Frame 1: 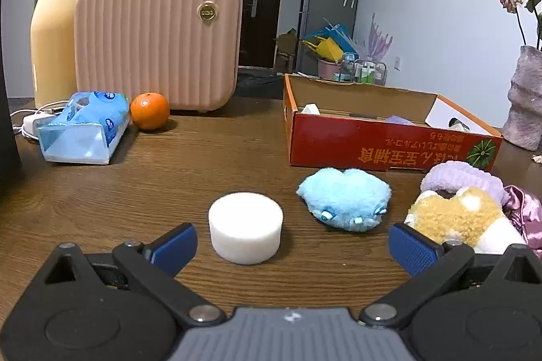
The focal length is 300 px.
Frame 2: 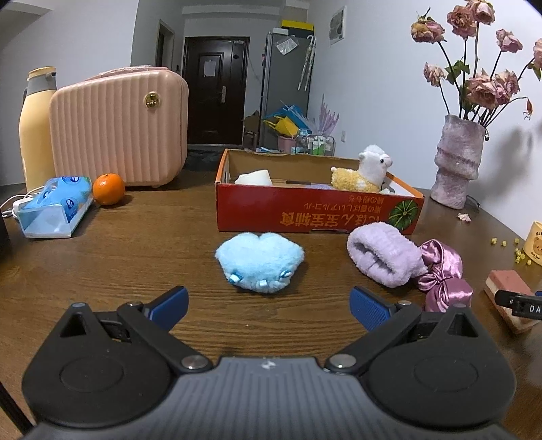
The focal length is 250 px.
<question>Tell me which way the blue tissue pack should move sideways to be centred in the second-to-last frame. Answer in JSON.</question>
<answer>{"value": "right"}</answer>
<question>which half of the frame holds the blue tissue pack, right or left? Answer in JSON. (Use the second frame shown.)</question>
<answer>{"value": "left"}</answer>
